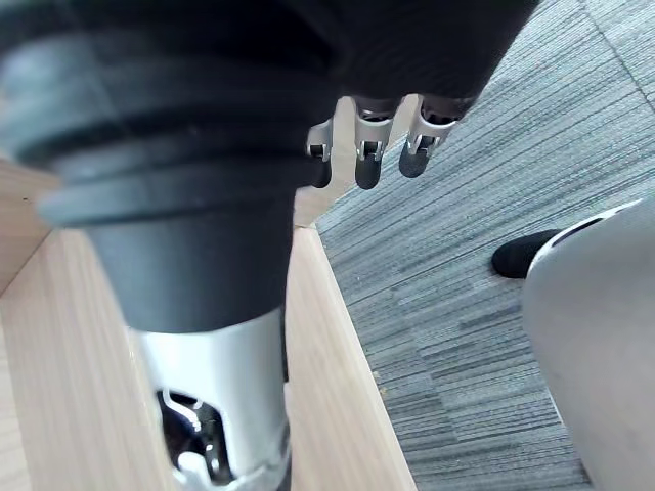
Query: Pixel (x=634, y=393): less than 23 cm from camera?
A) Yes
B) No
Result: A
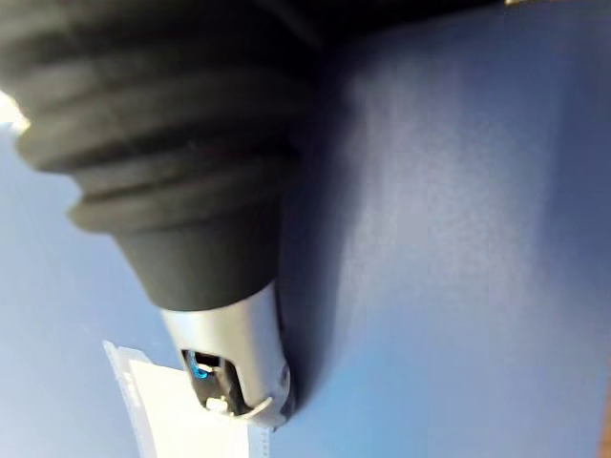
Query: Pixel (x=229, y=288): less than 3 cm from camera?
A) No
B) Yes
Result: A
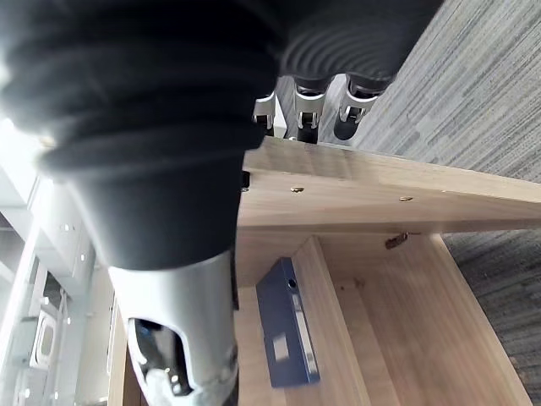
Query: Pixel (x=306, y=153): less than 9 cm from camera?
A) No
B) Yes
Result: A
